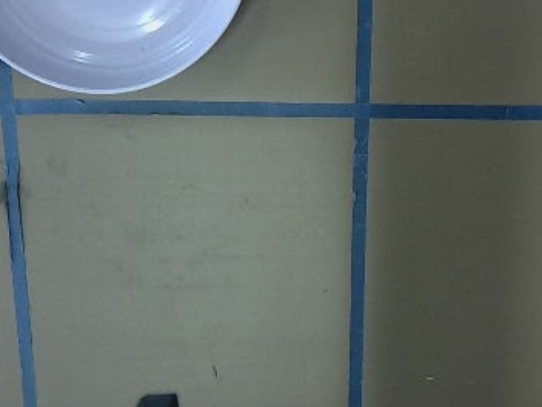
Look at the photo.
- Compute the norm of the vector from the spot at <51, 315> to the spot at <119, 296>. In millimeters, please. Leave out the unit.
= 52
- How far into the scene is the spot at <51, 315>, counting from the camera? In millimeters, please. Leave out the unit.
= 536
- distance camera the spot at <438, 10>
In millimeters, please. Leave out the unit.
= 448
